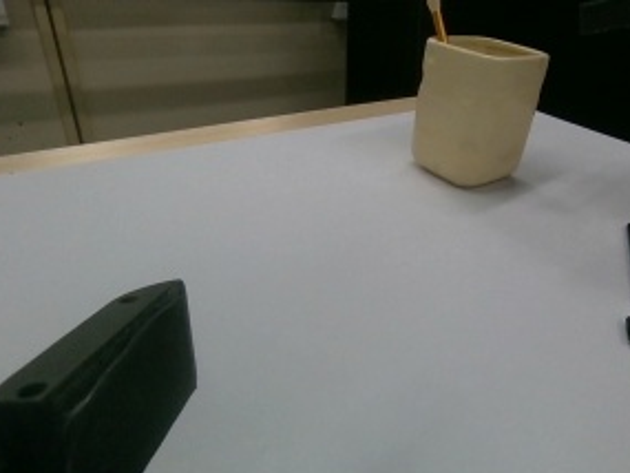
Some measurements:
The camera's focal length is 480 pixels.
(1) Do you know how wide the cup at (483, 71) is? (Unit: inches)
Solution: Maybe 3.9 in.
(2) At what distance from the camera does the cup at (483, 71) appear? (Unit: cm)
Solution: Maybe 36.0 cm.
